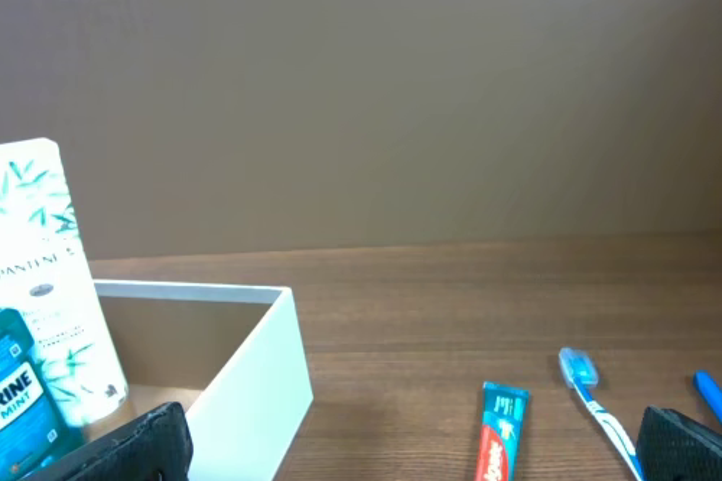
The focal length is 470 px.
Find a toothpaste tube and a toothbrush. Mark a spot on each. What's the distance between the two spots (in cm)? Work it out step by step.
Toothpaste tube: pixel (506, 399), depth ≈ 34.8 cm
Toothbrush: pixel (579, 371), depth ≈ 37.2 cm
Offset in the image plane ≈ 6.4 cm
Depth offset = 37.2 − 34.8 = 2.4 cm
Straight-line distance = √(offset in the image plane² + depth offset²) = √(6.4² + 2.4²) = 6.8 cm
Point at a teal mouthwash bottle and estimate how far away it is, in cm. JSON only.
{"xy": [20, 436], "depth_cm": 26.3}
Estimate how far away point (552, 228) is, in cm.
63.0
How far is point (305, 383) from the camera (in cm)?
35.7
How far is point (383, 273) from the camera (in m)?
0.561
